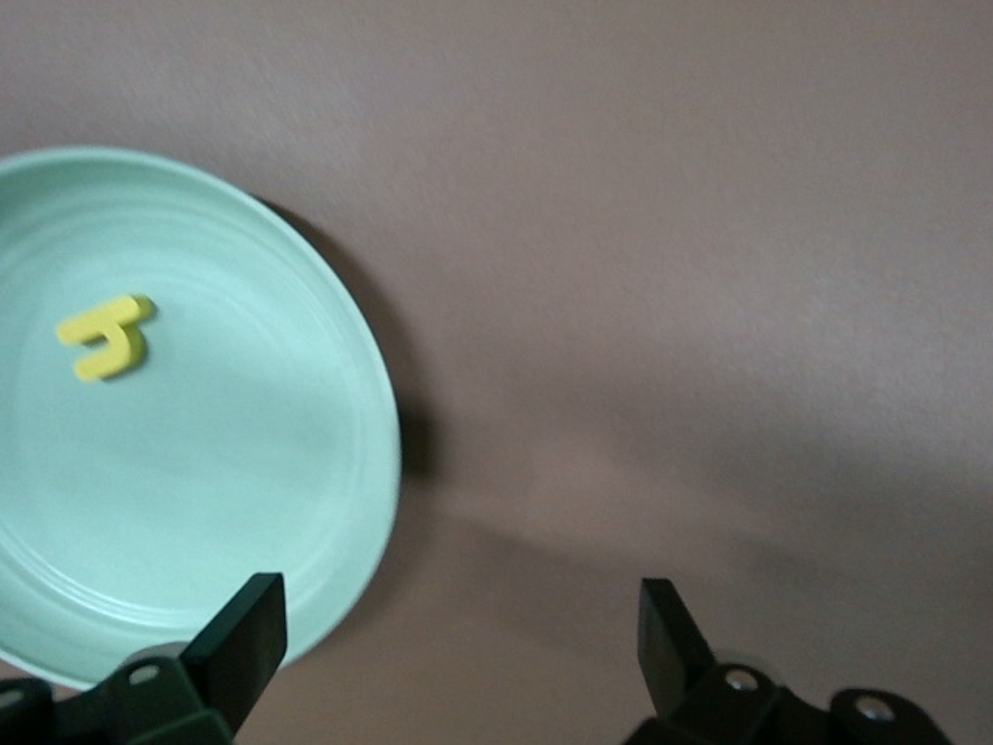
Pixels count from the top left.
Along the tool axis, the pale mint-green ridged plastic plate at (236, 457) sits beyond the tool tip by 7.2 centimetres.
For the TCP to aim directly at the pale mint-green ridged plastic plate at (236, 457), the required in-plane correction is 9.3 centimetres left and 2.6 centimetres up.
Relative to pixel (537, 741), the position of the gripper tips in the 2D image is higher.
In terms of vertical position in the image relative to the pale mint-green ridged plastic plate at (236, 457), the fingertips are further down.
